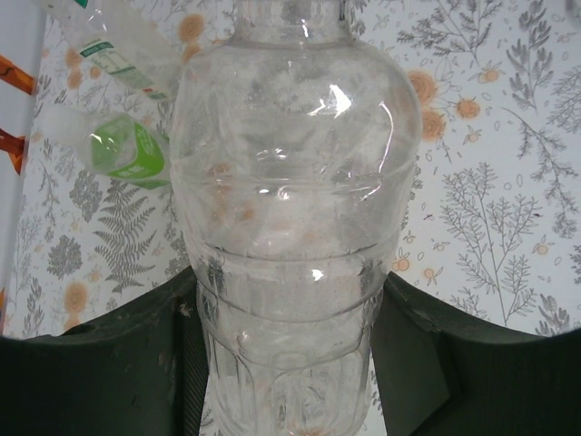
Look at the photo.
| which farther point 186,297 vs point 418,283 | point 418,283 |
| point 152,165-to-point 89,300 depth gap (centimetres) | 8.9 |
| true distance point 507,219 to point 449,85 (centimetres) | 14.3 |
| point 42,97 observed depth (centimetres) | 54.4 |
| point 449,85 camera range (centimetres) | 35.3 |
